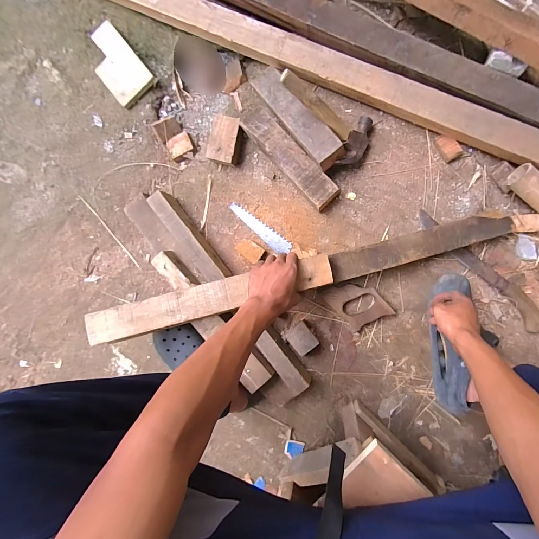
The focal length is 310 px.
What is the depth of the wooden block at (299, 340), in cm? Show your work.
Opposite edges: (291, 326), (311, 351)
True span ≈ 7.1 cm
Span in pixels = sqrt((311 - 291)^2 + (351 - 326)^2) = 32 px
Depth = focal length * true span / span in pixels = 310 * 7.1 / 32 = 68.8 cm
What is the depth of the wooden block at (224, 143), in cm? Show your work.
Opposite edges: (230, 116), (220, 164)
True span ≈ 11.0 cm
Span in pixels = sqrt((230 - 220)^2 + (164 - 116)^2) = 49 px
Depth = focal length * true span / span in pixels = 310 * 11.0 / 49 = 69.6 cm
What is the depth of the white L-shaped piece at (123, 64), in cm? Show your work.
Opposite edges: (91, 33), (141, 96)
True span ≈ 18.9 cm
Span in pixels = sqrt((141 - 91)^2 + (96 - 33)^2) = 80 px
Depth = focal length * true span / span in pixels = 310 * 18.9 / 80 = 73.2 cm
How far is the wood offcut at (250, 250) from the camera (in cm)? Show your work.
Opposite edges: (237, 242), (263, 260)
True span ≈ 7.0 cm
Span in pixels = sqrt((263 - 237)^2 + (260 - 242)^2) = 32 px
Depth = focal length * true span / span in pixels = 310 * 7.0 / 32 = 67.8 cm
